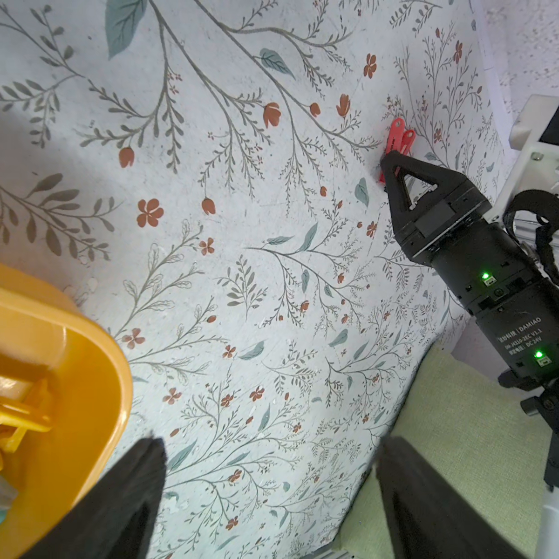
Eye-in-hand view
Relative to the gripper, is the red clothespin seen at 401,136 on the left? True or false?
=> false
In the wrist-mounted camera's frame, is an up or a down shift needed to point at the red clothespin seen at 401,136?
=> up
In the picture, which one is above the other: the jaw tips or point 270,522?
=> the jaw tips
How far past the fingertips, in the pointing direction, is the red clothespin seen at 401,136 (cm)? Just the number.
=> 28.2
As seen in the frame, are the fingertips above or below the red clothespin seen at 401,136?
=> below
